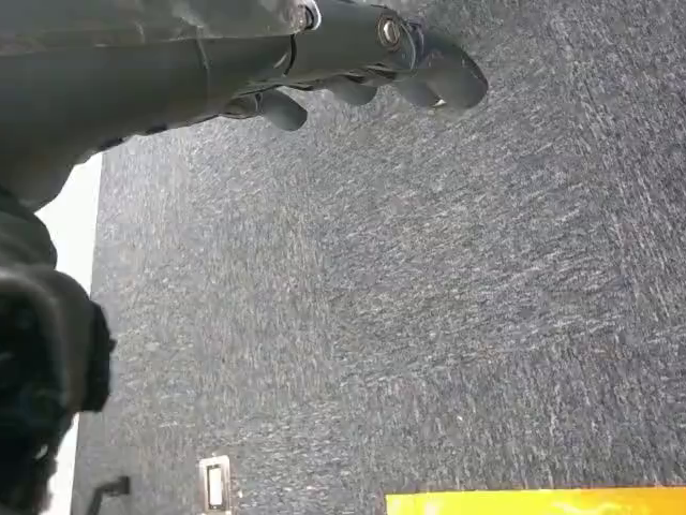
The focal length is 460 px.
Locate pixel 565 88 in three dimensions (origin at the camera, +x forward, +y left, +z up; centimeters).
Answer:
(55.8, -28.1, 21.3)

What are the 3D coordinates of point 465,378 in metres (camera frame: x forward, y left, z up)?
(0.592, -0.162, -0.158)

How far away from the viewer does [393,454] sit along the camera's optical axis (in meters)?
0.654

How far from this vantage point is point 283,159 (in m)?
0.965

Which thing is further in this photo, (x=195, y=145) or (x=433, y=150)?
(x=195, y=145)

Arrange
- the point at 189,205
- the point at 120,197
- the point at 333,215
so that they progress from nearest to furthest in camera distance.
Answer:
the point at 333,215, the point at 189,205, the point at 120,197

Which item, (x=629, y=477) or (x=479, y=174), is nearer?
(x=629, y=477)

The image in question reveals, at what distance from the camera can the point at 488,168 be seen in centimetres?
61.7

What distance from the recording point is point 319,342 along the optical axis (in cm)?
79.9

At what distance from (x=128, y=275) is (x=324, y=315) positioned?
2.932ft

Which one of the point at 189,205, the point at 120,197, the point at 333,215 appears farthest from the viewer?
the point at 120,197

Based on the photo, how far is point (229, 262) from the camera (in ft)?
3.432

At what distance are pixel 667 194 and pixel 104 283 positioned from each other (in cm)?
160.4

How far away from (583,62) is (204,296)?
0.899 meters

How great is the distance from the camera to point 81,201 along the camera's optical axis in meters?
1.745

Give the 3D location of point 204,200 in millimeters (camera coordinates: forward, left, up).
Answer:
(1178, 345, 144)

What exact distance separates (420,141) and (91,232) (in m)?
1.449

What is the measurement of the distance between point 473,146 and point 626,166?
20.8 centimetres

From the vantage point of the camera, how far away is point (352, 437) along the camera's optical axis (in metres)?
0.715

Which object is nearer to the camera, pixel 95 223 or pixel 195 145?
pixel 195 145

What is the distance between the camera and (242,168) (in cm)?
107.3

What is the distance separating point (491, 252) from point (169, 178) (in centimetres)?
104.0

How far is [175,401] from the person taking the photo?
1.123 metres
